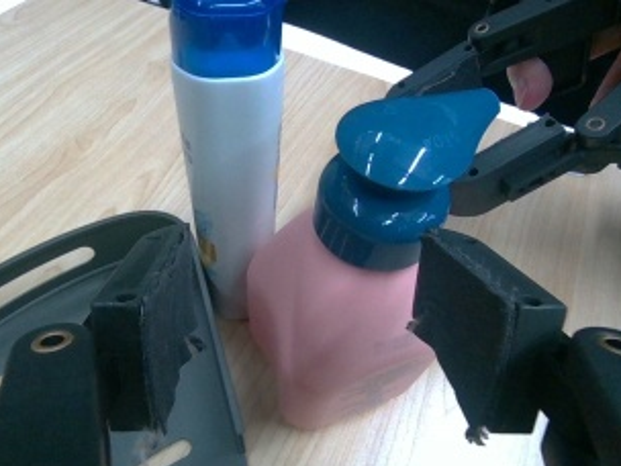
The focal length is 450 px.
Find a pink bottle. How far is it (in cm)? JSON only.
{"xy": [333, 270], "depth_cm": 13.7}
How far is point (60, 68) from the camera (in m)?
0.369
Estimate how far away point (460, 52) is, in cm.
17.3
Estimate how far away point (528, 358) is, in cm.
7.1
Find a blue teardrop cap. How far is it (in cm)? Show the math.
Location: (407, 137)
Edge pixels: (339, 151), (481, 136)
Size in the image = √((481 - 339)² + (151 - 136)²) = 143 px
Physical size ≈ 3.8 cm
Depth = focal length × physical size / size in the image = 450 × 3.8 / 143 = 12.0 cm
